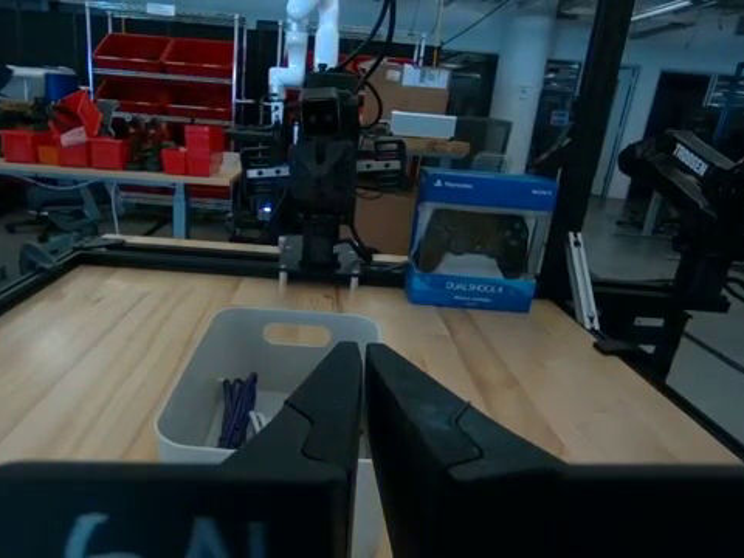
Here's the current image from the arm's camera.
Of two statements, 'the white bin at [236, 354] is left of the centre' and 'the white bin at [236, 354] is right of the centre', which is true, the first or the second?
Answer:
the first
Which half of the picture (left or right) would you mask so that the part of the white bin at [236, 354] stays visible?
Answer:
right
